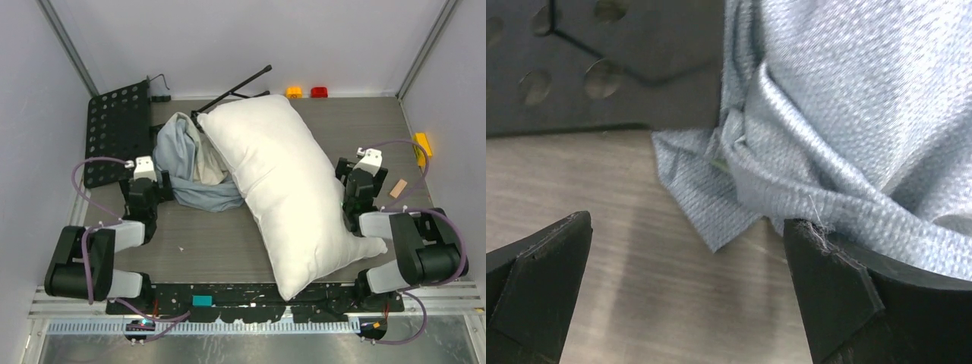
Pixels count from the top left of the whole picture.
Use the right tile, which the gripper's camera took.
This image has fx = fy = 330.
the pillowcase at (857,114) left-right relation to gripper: right
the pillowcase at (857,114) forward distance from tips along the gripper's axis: 7 millimeters
